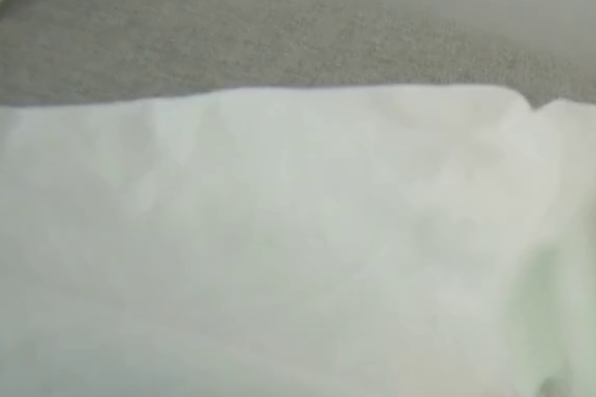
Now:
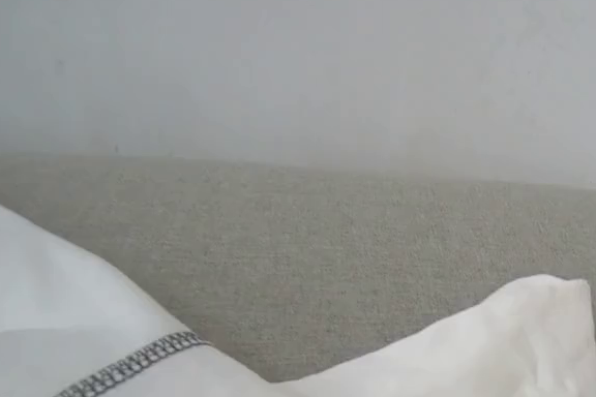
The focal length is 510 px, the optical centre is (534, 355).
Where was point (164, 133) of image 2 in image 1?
out of view
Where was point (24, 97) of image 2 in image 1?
out of view
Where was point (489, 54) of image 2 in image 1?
out of view
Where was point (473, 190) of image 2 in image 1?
out of view
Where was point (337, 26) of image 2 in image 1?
out of view
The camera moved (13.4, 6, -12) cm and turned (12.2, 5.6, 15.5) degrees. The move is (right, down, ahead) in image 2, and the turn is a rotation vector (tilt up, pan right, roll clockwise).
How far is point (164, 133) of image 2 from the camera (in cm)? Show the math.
Match in image 1: out of view, so can't triangulate
Depth by eye: about 36.7 cm
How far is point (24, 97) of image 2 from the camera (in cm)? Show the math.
Match in image 1: out of view, so can't triangulate
Depth by eye: about 32.8 cm
